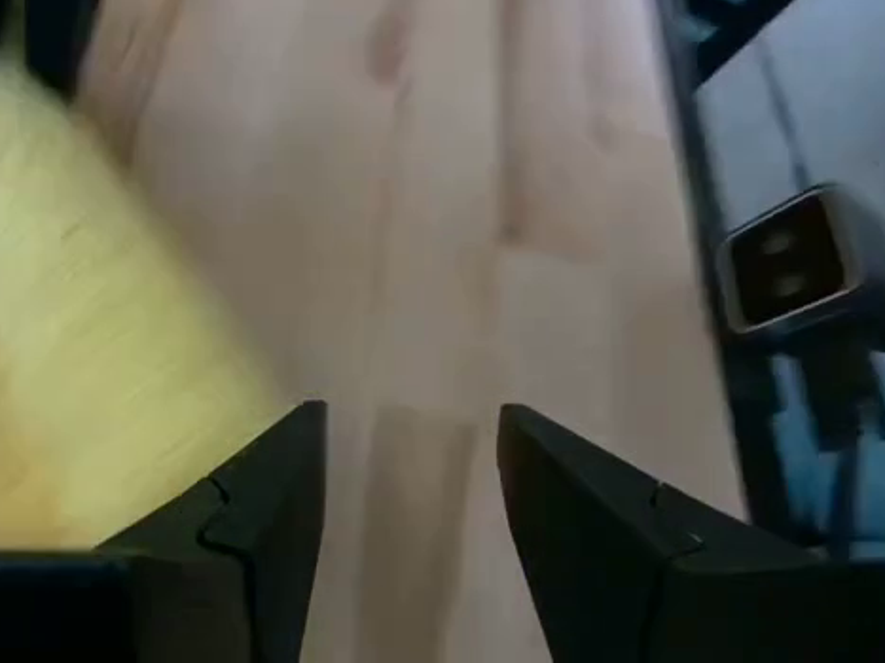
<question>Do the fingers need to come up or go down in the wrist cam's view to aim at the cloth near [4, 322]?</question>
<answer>Go up to aim at the cloth near [4, 322].</answer>
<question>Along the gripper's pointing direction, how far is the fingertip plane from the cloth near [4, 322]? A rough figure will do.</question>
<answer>Looks like 3 centimeters.</answer>
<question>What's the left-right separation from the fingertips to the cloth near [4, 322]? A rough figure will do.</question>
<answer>Best guess: 9 centimeters left.</answer>
